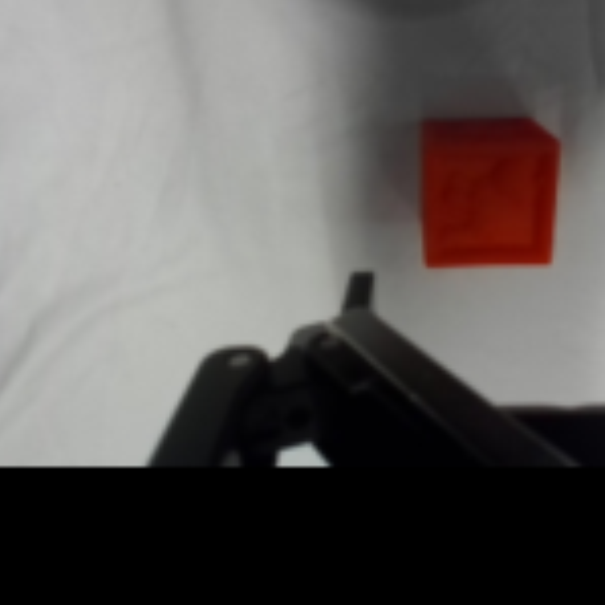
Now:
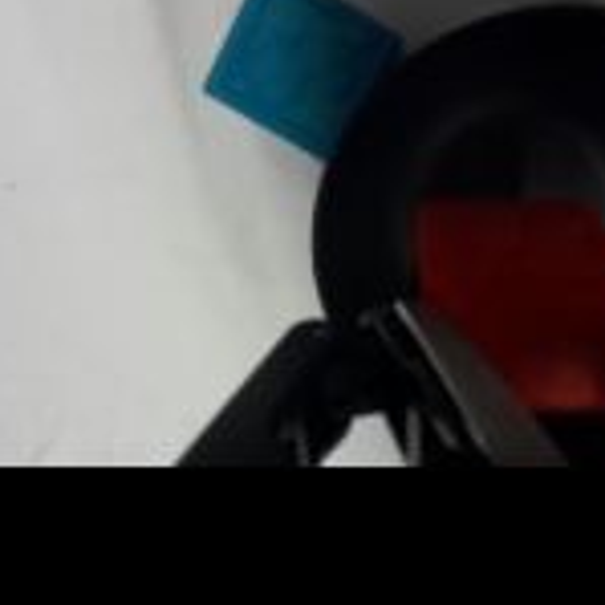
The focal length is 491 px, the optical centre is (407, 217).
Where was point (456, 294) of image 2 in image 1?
moved
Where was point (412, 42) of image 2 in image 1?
out of view
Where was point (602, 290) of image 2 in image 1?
moved
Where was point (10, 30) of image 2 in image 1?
out of view
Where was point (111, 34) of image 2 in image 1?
out of view
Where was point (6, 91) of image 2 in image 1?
out of view
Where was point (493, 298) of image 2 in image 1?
moved
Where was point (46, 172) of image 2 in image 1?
out of view
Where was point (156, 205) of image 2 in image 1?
out of view
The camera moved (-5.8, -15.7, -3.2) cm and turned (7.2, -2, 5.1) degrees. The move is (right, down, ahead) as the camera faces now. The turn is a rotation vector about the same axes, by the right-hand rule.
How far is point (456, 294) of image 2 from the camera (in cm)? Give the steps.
Match in image 1: it moved, so can't triangulate
Depth ≈ 10.9 cm
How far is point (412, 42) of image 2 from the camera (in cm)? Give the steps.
Match in image 1: out of view, so can't triangulate
Depth ≈ 22.7 cm
